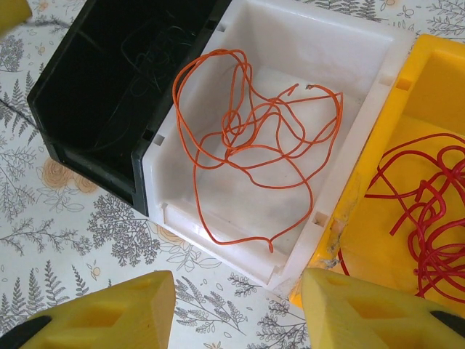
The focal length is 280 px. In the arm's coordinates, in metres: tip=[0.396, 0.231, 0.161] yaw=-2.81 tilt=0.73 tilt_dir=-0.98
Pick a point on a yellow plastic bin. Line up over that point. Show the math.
Yellow plastic bin: at (425, 102)
Spot straight below the gripper: (270, 266)
Offset right in the image ≈ 0.110 m
Offset up in the image ≈ 0.106 m
Image right, in the arm's axes = (cos(yaw), sin(yaw)) = (cos(-2.81), sin(-2.81)) = (-0.946, -0.326)
Image up, in the arm's axes = (-sin(yaw), cos(yaw)) = (0.326, -0.946)
Move = offset right × image right + offset up × image up = 0.110 × (-0.946, -0.326) + 0.106 × (0.326, -0.946) = (-0.070, -0.136) m
Target = tip + move = (0.396, 0.231) + (-0.070, -0.136) = (0.326, 0.095) m
Distance to move = √((-0.070)² + (-0.136)²) = 0.153 m
Already lined up (within 0.02 m)? 0.153 ≥ 0.02, so no
